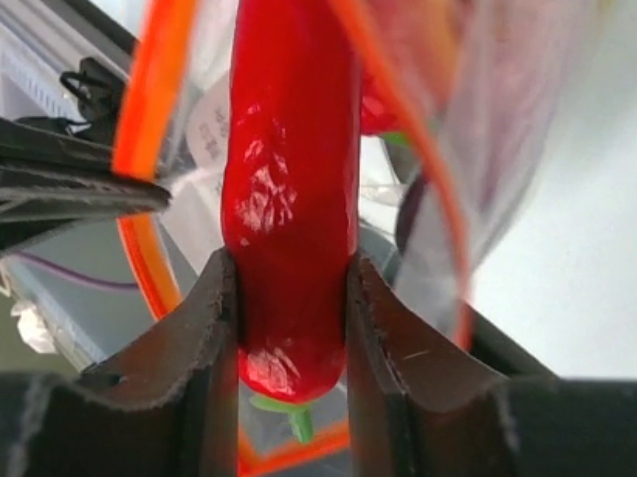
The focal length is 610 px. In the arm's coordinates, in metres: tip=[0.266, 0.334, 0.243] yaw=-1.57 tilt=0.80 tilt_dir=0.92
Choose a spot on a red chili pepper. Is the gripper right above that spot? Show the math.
Red chili pepper: pixel (290, 157)
Going straight down, the gripper lands at: (583, 75)
Offset right in the picture ≈ 0.003 m
Offset up in the picture ≈ 0.031 m (measured in the arm's xy plane; from this camera angle, the point appears below the landing spot)
Picture right, in the arm's axes = (cos(yaw), sin(yaw)) = (cos(-1.57), sin(-1.57)) = (0.001, -1.000)
Picture up, in the arm's axes = (-sin(yaw), cos(yaw)) = (1.000, 0.001)
Move = offset right × picture right + offset up × picture up = 0.003 × (0.001, -1.000) + 0.031 × (1.000, 0.001) = (0.031, -0.003) m
New position = tip + move = (0.266, 0.334) + (0.031, -0.003) = (0.297, 0.331) m
Distance to move = √(0.031² + (-0.003)²) = 0.031 m
Lined up (within 0.02 m)? 0.031 ≥ 0.02, so no
